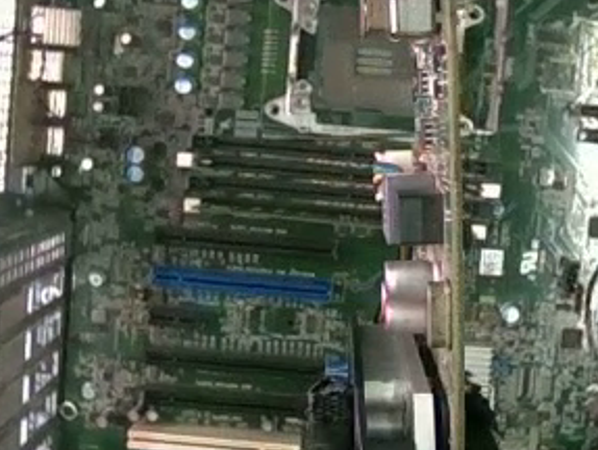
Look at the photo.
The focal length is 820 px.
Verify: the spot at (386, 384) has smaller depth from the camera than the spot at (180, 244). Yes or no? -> Yes.
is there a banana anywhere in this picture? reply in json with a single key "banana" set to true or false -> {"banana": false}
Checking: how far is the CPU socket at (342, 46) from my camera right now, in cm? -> Roughly 39.7 centimetres.
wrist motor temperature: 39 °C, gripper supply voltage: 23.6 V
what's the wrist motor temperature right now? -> 39 °C
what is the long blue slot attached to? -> the blue slot is on the green circuit board.
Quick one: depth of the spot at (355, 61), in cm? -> Roughly 39.8 centimetres.
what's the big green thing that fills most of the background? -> a computer motherboard
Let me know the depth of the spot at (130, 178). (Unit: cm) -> Roughly 40.9 centimetres.
